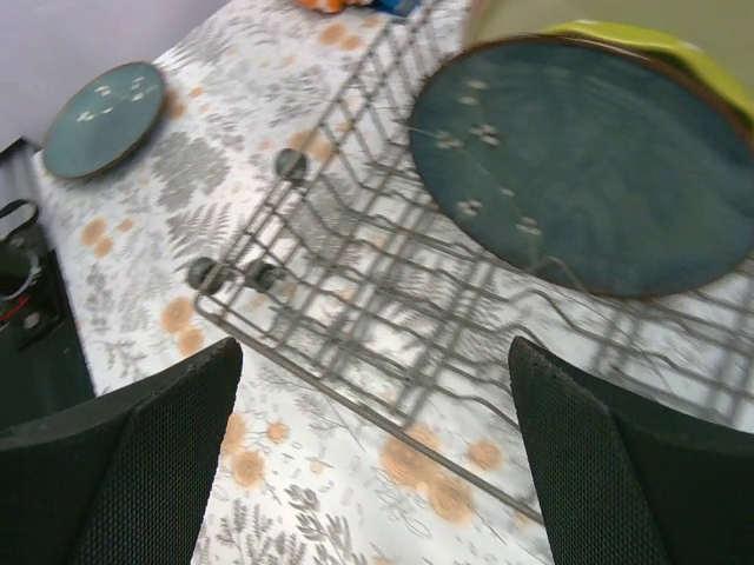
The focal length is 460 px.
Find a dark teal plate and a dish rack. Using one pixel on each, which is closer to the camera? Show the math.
Dark teal plate: pixel (113, 112), depth ≈ 68.3 cm
Dish rack: pixel (368, 276), depth ≈ 42.5 cm
Compare the depths: 42.5 < 68.3
Closer: dish rack
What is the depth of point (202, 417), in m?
0.115
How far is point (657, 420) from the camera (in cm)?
8.1
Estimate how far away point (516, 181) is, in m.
0.286
